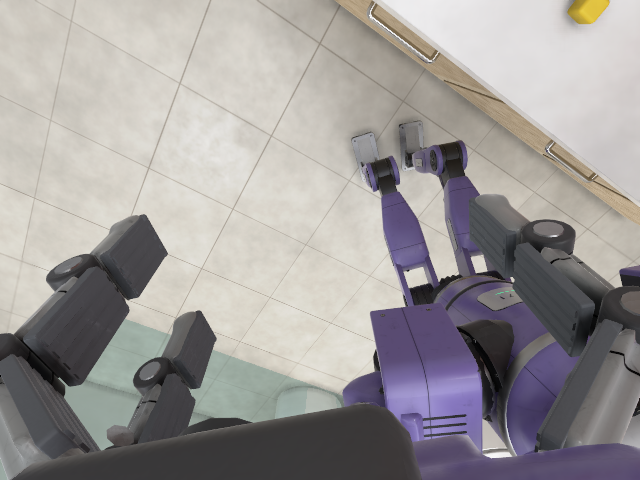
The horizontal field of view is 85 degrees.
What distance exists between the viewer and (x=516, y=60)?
56.2 cm

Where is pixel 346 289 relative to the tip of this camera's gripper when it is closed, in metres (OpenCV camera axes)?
(0.146, 0.269, 1.773)

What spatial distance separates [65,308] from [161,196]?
1662 millimetres

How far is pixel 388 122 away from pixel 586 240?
4.124ft

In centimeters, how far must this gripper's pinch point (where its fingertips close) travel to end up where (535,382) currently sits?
38.8

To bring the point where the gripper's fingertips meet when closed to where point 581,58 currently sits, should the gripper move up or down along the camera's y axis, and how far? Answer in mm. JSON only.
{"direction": "up", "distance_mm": 300}

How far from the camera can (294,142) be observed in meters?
1.50

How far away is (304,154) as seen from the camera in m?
1.52

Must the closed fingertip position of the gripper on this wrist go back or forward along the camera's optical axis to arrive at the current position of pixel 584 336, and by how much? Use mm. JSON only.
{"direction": "back", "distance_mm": 62}

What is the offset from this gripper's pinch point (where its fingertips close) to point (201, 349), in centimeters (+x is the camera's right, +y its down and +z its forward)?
(-5.6, 4.6, 0.7)

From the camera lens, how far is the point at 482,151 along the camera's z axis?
1.55 metres

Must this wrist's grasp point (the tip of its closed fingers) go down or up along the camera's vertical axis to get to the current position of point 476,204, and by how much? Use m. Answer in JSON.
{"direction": "up", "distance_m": 0.019}

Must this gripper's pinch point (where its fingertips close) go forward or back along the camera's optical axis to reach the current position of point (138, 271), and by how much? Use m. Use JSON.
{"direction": "back", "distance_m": 0.026}

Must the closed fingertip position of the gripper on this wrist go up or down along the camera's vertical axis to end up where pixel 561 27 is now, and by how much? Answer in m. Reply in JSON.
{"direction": "up", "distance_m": 0.336}

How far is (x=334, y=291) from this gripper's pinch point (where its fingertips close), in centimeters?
180.1

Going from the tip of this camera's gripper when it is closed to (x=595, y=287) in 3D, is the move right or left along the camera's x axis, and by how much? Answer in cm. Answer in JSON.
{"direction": "right", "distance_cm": 7.2}

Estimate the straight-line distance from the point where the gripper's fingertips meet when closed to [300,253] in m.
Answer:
1.64

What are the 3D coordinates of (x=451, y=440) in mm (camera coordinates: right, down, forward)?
(18, 28, 48)

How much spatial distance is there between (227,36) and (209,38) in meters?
0.07

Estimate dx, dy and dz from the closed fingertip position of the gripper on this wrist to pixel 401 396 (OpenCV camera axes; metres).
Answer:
(0.091, 0.170, 0.235)
